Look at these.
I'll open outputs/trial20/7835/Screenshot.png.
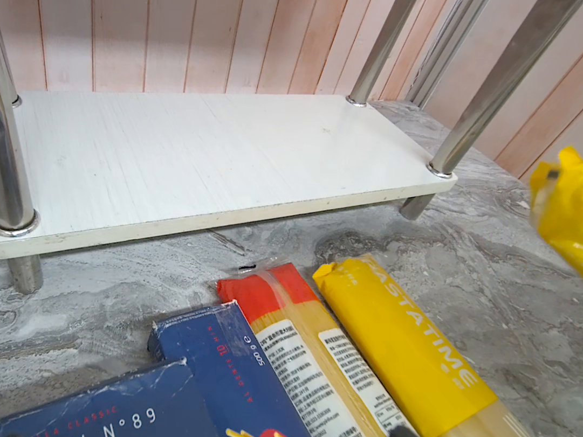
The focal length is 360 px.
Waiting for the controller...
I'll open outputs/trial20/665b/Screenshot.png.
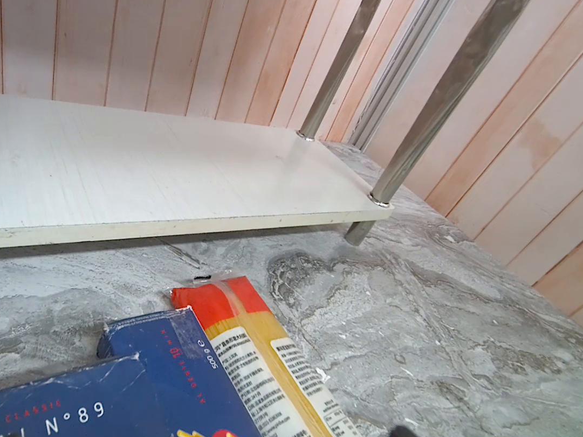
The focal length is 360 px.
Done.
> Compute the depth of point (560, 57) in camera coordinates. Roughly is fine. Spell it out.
seventy-five centimetres
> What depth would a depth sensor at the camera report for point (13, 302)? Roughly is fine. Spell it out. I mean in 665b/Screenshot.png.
twenty-three centimetres
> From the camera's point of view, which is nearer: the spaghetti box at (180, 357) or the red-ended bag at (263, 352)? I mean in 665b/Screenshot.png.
the spaghetti box
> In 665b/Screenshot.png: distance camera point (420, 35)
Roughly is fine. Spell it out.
eighty-six centimetres
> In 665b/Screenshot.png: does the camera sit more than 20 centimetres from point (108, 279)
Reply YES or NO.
YES
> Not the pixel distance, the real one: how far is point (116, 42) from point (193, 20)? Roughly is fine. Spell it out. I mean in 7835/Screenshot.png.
twelve centimetres
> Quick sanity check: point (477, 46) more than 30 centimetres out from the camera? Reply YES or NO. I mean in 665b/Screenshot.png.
YES
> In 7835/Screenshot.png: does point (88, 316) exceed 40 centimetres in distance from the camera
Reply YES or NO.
NO
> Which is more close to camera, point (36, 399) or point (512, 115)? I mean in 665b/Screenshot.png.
point (36, 399)
